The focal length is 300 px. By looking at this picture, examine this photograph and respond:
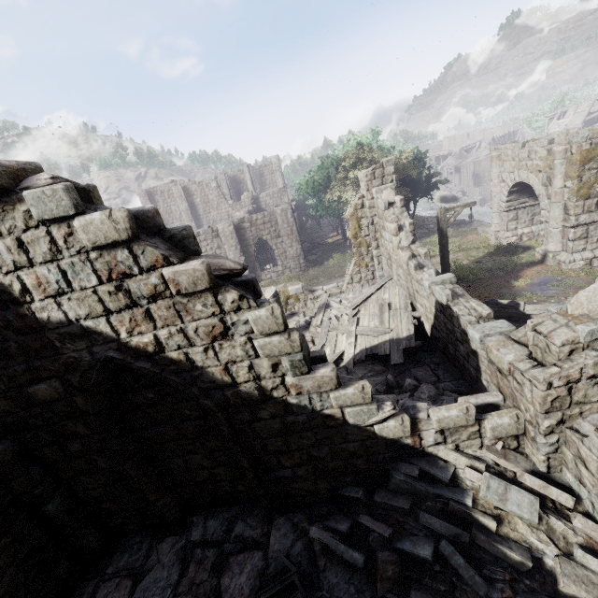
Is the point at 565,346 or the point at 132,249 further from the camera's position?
the point at 565,346

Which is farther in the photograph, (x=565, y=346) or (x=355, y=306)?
(x=355, y=306)

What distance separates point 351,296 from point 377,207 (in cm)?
383

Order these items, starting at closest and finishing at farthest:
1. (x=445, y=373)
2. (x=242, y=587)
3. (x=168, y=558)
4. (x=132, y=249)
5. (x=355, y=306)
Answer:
(x=132, y=249), (x=242, y=587), (x=168, y=558), (x=445, y=373), (x=355, y=306)

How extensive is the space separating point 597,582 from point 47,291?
8167mm

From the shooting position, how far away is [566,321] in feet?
14.7

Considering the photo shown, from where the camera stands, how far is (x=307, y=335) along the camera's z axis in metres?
12.4

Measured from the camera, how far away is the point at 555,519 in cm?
434

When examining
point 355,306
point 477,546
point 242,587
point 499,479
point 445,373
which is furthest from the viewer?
point 355,306

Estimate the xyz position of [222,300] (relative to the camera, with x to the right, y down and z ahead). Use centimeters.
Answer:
(-107, 2, 419)

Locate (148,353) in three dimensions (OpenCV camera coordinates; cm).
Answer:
(-223, 81, 442)

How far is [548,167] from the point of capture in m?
14.7

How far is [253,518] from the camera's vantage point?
5.97m

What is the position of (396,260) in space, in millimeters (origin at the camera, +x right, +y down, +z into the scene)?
(3743, -1486, 11461)

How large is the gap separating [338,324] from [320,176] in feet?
84.1

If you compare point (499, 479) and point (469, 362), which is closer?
point (499, 479)

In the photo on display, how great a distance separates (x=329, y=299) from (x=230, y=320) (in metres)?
9.64

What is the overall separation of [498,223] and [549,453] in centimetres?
1989

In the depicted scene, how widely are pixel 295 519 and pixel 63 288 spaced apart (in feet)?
18.5

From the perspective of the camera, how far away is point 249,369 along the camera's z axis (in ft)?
15.2

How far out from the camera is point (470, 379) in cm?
764

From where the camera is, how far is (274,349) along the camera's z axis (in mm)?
4480

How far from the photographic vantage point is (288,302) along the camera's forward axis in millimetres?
14734
